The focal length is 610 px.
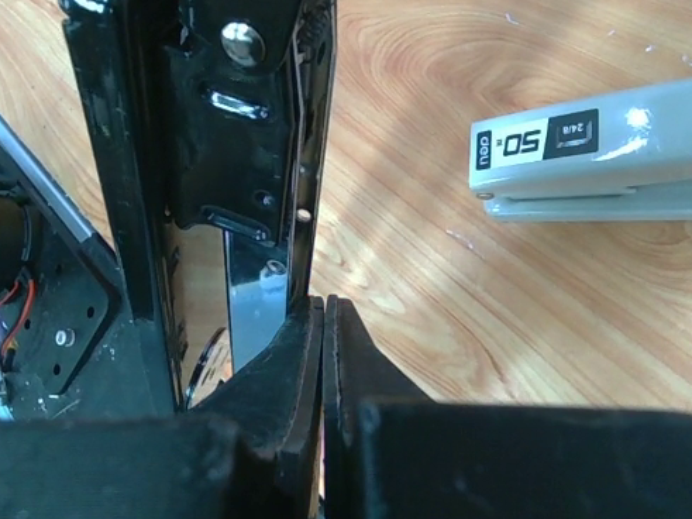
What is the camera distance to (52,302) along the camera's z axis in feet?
1.11

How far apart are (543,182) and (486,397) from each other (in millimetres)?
81

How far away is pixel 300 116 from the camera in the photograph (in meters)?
0.10

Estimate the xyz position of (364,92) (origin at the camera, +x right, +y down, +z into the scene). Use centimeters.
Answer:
(0.8, -7.4, 26.5)

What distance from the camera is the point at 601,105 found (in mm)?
174

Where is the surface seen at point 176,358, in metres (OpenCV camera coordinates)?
(-0.041, 0.024, 0.144)

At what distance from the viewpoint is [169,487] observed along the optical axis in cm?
3.1

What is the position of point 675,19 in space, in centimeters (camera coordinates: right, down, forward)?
(11.2, -8.2, 20.6)

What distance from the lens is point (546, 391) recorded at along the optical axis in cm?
21.2

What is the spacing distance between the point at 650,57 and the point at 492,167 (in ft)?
0.23

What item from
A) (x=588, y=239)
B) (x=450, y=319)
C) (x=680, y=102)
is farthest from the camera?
(x=450, y=319)

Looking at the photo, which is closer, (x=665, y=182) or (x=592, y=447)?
(x=592, y=447)

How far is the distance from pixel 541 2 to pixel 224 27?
7.07 inches

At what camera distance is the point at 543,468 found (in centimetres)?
3.2

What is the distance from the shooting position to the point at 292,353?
0.343 ft

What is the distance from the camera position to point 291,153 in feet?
0.35

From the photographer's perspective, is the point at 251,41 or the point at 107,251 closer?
the point at 251,41

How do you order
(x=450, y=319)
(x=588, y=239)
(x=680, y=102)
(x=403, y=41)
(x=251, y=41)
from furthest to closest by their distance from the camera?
(x=403, y=41), (x=450, y=319), (x=588, y=239), (x=680, y=102), (x=251, y=41)

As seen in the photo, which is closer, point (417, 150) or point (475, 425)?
point (475, 425)

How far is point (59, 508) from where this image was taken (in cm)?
3.0

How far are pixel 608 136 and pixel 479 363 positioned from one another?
9.3 centimetres

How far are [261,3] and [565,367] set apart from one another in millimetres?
168

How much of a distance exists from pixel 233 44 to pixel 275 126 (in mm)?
16
